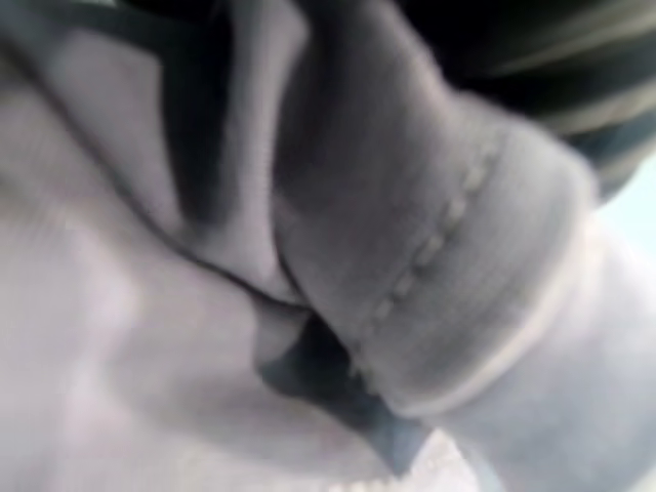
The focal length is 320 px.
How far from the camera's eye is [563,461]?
5.1cm

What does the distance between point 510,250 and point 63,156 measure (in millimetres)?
66

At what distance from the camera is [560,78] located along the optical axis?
0.058 meters

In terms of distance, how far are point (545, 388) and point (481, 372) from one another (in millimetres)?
12

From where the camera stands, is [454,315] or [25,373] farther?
[25,373]

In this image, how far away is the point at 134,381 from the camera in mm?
67

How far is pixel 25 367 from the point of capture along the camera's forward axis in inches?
2.80

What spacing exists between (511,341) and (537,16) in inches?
1.94

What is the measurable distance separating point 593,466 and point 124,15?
0.308 ft

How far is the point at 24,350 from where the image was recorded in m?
0.070

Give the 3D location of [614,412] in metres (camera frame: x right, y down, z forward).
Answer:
(0.041, 0.022, 0.047)

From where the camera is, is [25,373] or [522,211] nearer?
[522,211]

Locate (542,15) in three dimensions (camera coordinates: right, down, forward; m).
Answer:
(0.032, -0.038, 0.049)

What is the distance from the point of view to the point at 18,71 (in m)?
0.041

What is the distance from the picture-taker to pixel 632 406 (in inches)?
1.84

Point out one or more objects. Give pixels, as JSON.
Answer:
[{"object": "stitched hem", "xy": [466, 267]}]

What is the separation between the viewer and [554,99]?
0.057 meters
